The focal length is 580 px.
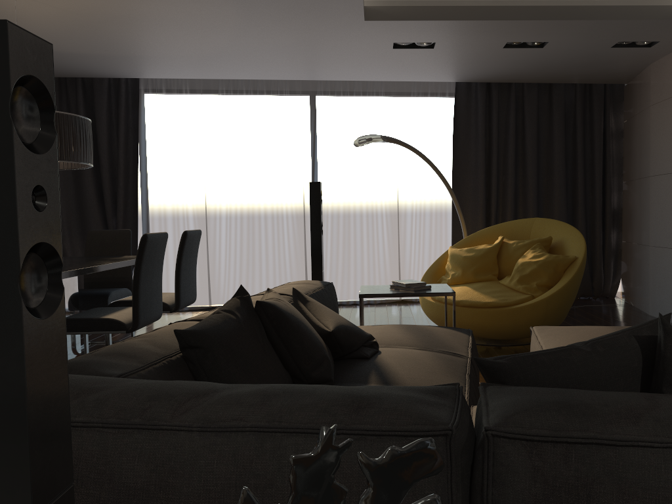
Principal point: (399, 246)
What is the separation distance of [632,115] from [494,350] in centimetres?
351

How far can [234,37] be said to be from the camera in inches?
183

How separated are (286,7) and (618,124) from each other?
434 centimetres

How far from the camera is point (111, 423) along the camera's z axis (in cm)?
108

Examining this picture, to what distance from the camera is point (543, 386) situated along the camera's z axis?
124 centimetres

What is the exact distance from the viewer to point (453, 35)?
15.4 ft

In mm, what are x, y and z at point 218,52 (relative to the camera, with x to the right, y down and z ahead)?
(-1592, -1701, 5077)

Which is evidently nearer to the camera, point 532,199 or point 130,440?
point 130,440

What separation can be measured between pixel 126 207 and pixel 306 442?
603 centimetres

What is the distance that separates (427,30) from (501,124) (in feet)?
7.59

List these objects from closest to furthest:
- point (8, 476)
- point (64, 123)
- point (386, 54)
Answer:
point (8, 476), point (64, 123), point (386, 54)

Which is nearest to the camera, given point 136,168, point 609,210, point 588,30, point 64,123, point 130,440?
point 130,440

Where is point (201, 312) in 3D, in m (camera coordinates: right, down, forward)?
(-2.22, 0.74, 6.49)

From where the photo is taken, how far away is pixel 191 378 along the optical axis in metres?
1.66

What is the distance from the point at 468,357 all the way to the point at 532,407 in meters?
1.66

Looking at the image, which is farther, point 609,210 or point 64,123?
point 609,210

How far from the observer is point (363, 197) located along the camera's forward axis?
22.2ft

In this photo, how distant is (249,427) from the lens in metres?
1.05

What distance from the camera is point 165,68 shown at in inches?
219

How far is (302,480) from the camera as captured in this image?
1.72 ft

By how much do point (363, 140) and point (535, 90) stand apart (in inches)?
99.5

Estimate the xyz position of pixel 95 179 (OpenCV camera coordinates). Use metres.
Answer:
(-3.28, -0.72, 6.22)

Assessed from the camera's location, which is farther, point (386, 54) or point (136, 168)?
point (136, 168)
